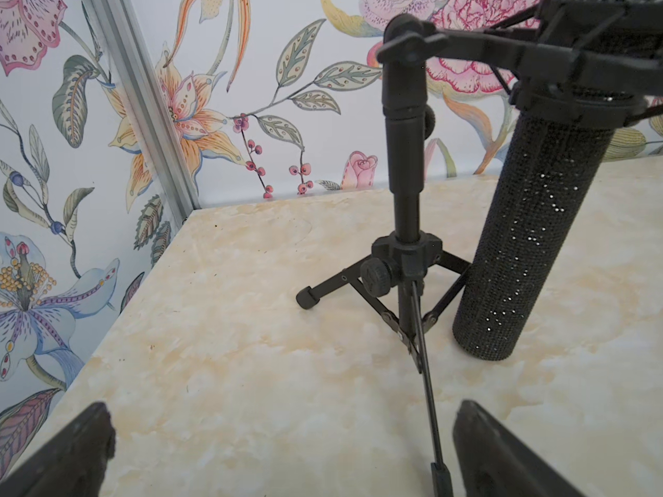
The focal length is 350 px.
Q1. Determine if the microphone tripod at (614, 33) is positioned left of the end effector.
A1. no

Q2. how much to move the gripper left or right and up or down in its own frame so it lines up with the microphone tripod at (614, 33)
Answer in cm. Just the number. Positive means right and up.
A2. (12.3, 8.9)

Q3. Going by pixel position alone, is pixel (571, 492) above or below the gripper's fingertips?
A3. below

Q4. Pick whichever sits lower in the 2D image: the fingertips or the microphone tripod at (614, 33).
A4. the fingertips

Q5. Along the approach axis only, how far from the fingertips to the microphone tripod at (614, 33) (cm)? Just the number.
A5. 8.4

